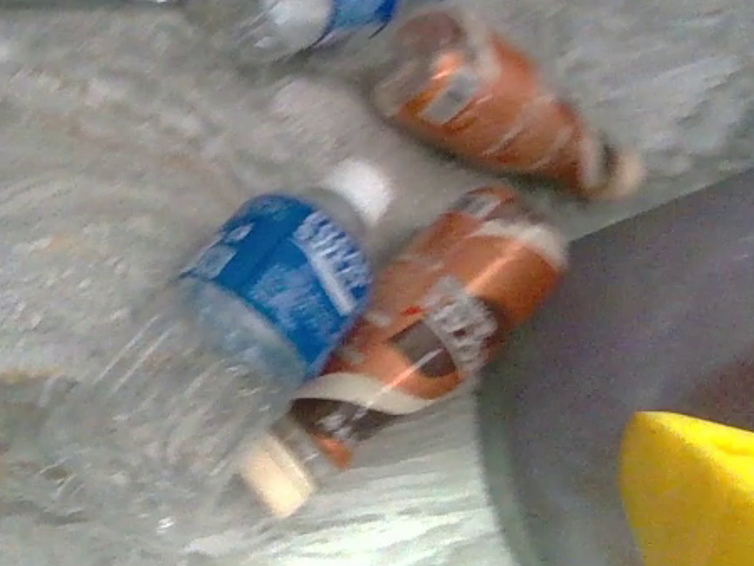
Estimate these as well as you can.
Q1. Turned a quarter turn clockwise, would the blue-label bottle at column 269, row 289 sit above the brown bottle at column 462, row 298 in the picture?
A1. yes

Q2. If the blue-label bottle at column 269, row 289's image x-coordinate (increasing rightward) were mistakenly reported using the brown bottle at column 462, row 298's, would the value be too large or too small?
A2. too large

